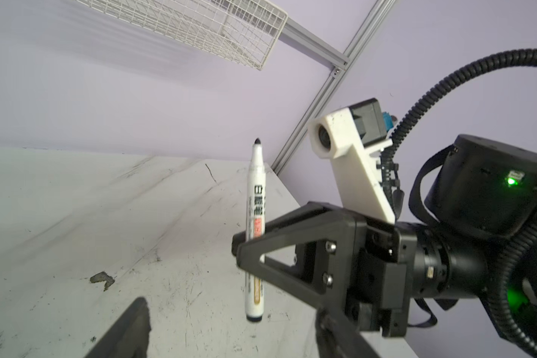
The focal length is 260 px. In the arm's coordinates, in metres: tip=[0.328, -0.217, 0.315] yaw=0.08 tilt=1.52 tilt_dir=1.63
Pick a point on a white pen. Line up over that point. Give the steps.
White pen: at (255, 174)
Spot straight below the gripper: below the picture
Gap right in the picture ≈ 0.017 m
Gap up in the picture ≈ 0.102 m
Picture right, in the arm's axes = (cos(yaw), sin(yaw)) = (cos(0.08), sin(0.08)) = (0.997, 0.080)
Picture up, in the arm's axes = (-sin(yaw), cos(yaw)) = (-0.080, 0.997)
Move = gap right × picture right + gap up × picture up = 0.017 × (0.997, 0.080) + 0.102 × (-0.080, 0.997) = (0.009, 0.103) m
New position = tip + move = (0.328, -0.217) + (0.009, 0.103) = (0.337, -0.114) m
Length of the move = √(0.009² + 0.103²) = 0.103 m
Lined up to begin with (within 0.02 m)? 0.103 ≥ 0.02, so no
